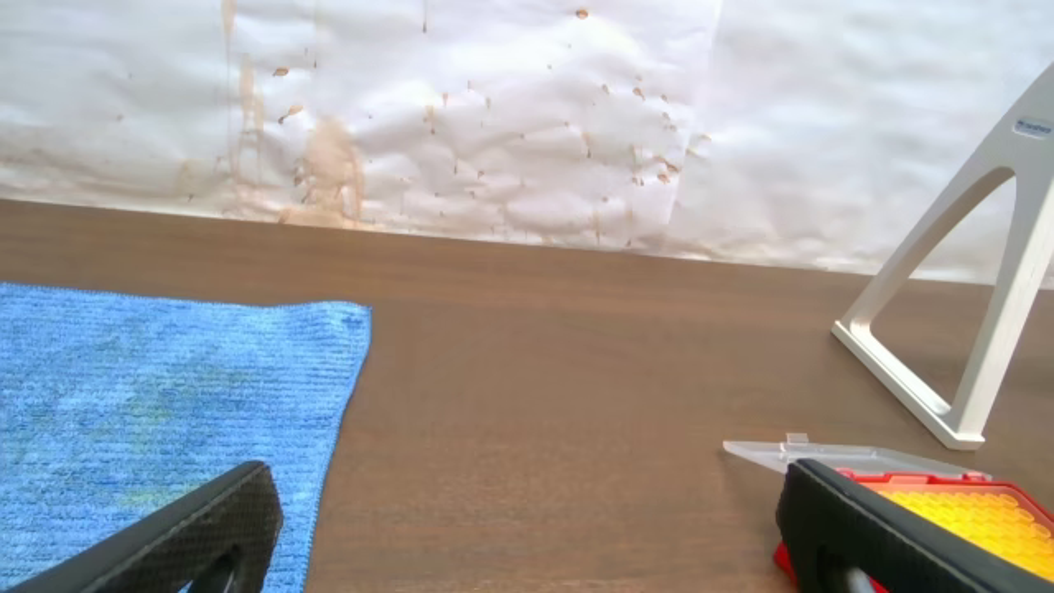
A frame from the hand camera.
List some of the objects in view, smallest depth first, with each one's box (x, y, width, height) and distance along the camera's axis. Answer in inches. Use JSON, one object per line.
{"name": "blue cloth", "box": [0, 283, 371, 308], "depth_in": 12.7}
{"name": "white metal stand", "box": [832, 66, 222, 384], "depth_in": 14.7}

